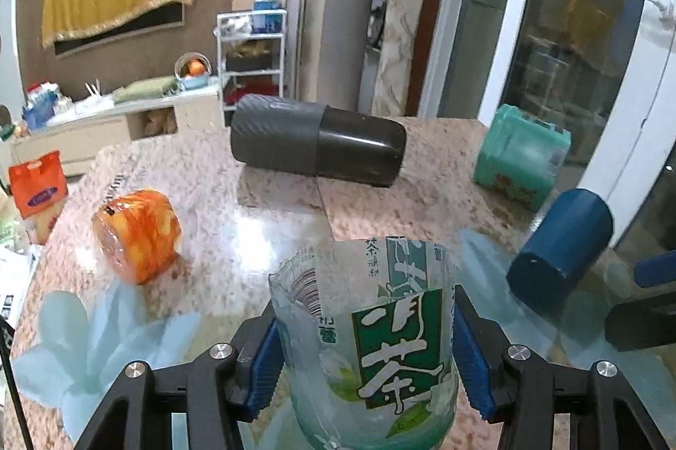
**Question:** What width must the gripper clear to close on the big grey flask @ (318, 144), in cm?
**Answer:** 7.4 cm

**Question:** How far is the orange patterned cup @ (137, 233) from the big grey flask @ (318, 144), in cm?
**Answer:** 18.1 cm

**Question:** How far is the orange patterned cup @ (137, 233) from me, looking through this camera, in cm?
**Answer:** 17.1 cm

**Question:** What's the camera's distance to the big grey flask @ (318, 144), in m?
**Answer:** 0.290 m

